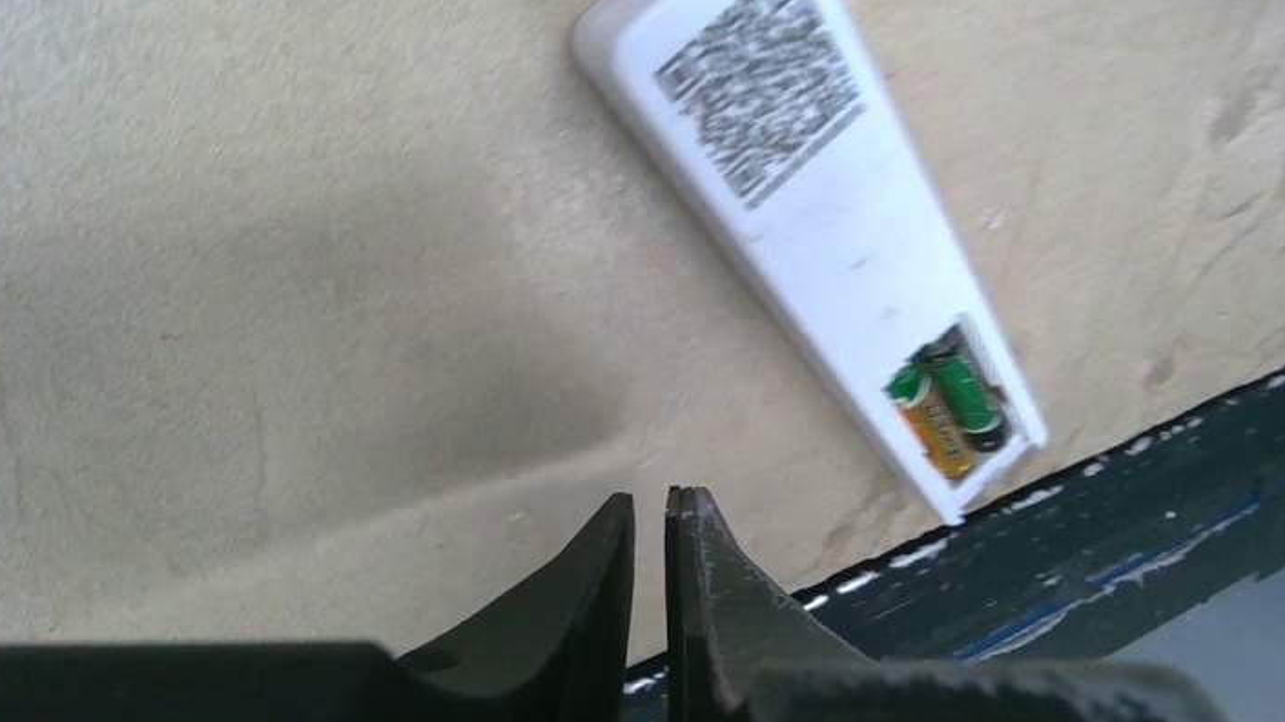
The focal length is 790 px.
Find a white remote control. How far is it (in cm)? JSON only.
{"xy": [726, 61], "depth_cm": 11.3}
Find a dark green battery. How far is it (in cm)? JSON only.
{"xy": [950, 367], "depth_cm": 17.1}
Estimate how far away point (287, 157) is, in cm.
11.4
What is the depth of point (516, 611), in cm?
8.7
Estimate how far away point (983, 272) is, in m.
0.19
